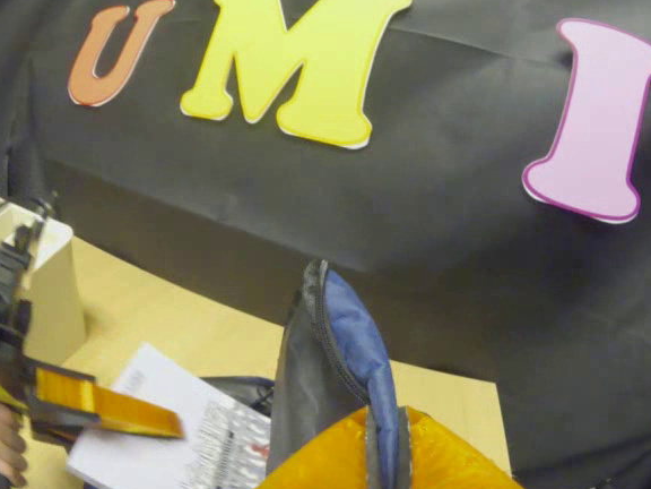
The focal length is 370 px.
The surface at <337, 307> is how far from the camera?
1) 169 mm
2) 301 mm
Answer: 1
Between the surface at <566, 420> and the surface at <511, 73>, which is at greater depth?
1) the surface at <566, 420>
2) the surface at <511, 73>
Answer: 1
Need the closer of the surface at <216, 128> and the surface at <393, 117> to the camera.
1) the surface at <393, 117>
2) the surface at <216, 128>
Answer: 1
